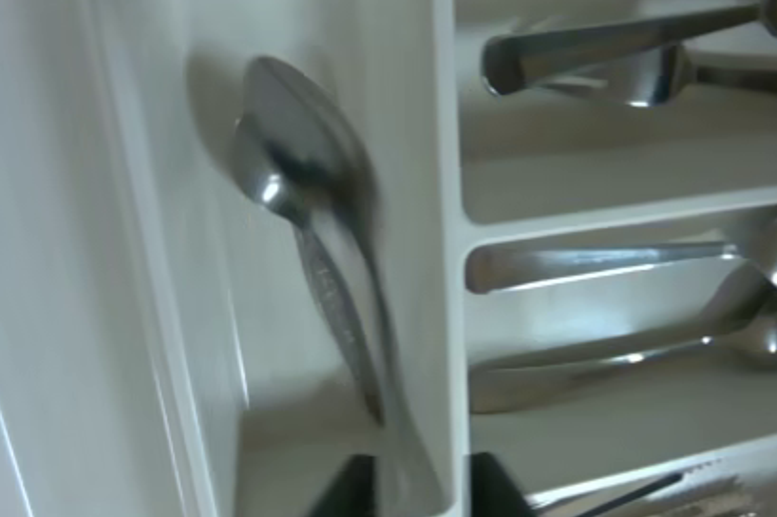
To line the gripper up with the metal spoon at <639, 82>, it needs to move 7.6 centimetres to the right.
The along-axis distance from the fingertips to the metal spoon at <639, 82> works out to 15.7 centimetres.
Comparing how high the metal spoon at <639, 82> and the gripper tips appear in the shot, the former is higher.
